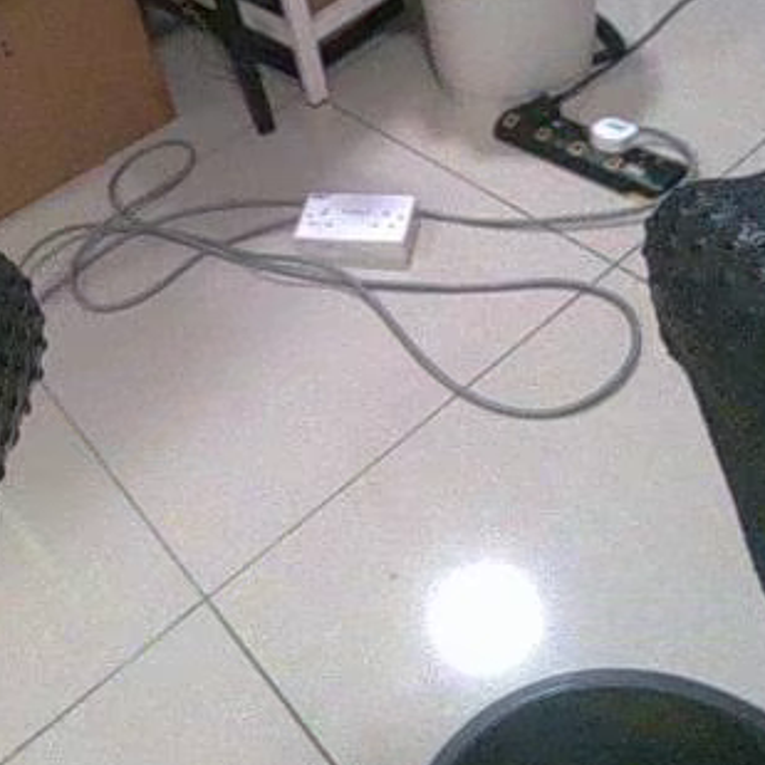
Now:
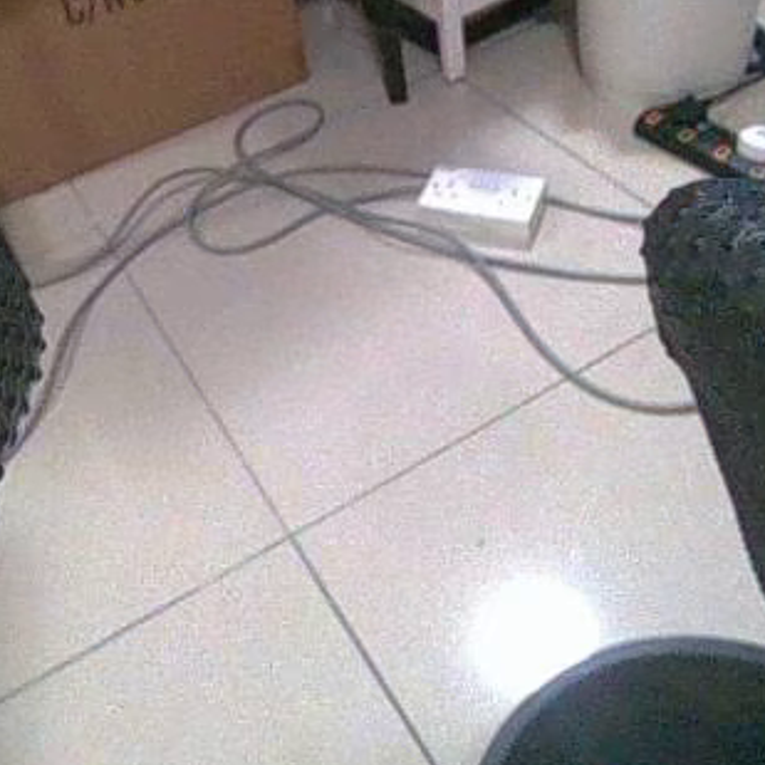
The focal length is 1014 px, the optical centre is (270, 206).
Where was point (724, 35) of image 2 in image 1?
[566, 32]
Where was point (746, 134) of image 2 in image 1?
[598, 127]
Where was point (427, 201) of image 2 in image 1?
[303, 232]
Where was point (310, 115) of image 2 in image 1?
[181, 155]
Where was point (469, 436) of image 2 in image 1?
[369, 467]
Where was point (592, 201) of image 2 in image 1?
[465, 211]
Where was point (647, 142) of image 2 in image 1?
[508, 145]
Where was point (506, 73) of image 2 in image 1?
[367, 90]
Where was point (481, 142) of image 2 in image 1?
[351, 163]
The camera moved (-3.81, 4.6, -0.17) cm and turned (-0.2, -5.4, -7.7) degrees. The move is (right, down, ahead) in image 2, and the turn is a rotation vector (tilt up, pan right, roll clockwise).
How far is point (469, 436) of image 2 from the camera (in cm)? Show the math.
Match in image 1: (369, 467)
Lens distortion: small
Corrected for the turn = (369, 467) rotated by (0.2, 5.4, 7.7) degrees = (430, 484)
Shift in y = 484 - 436 = 48 px
Pixels from centre = 484 - 206 = 278 px
Depth = (focal length * move down - pixels from centre * move ahead) / shift = (1014 * 4.6 - 278 * (-0.17)) / 48 = (4664.4 - (-47.26)) / 48 = 4711.66 / 48 = 98.2 cm
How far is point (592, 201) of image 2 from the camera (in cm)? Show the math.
Match in image 1: (465, 211)
Lens distortion: small
Corrected for the turn = (465, 211) rotated by (0.2, 5.4, 7.7) degrees = (564, 241)
Shift in y = 241 - 201 = 40 px
Pixels from centre = 241 - 206 = 35 px
Depth = (focal length * move down - pixels from centre * move ahead) / shift = (1014 * 4.6 - 35 * (-0.17)) / 40 = (4664.4 - (-5.95)) / 40 = 4670.35 / 40 = 116.8 cm
